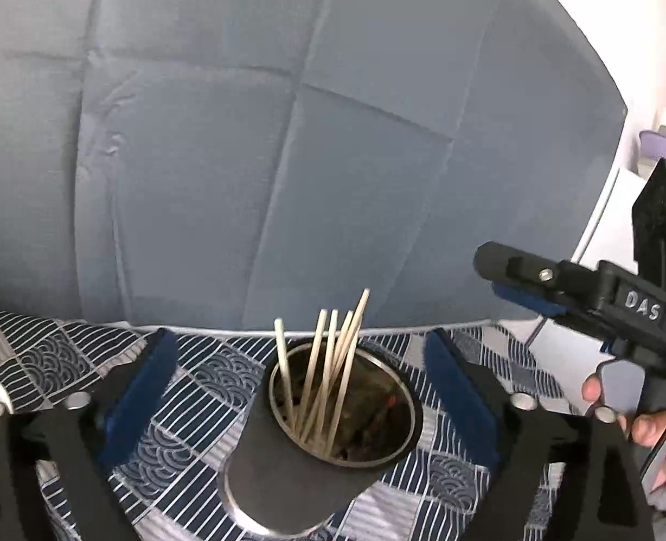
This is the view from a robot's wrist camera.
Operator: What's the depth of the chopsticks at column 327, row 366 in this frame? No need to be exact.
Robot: 9 inches
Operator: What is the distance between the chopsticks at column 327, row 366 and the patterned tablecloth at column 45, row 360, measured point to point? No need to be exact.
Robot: 12 inches
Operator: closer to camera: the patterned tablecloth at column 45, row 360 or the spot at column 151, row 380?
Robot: The spot at column 151, row 380
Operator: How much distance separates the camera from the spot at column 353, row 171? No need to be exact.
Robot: 14 inches
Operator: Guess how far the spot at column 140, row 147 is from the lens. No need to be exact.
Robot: 10 inches
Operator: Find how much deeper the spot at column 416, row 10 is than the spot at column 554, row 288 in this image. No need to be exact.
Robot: 5 inches
